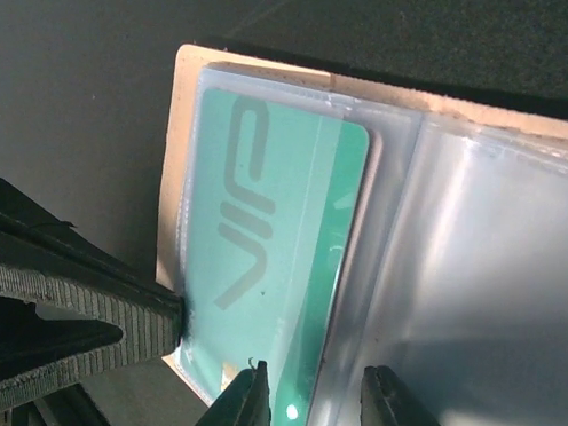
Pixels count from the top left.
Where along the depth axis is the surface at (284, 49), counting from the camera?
Roughly 11.4 cm
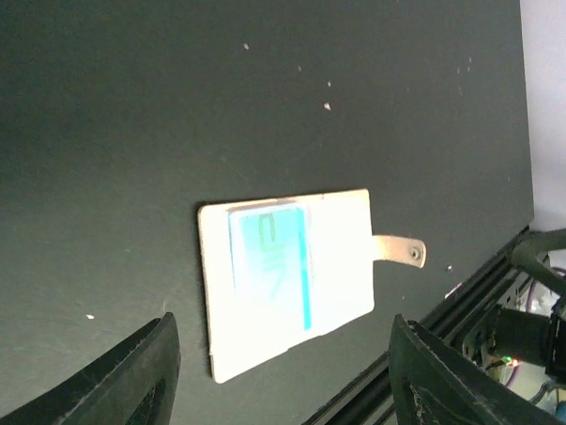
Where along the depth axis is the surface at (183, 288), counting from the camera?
Roughly 20.4 cm
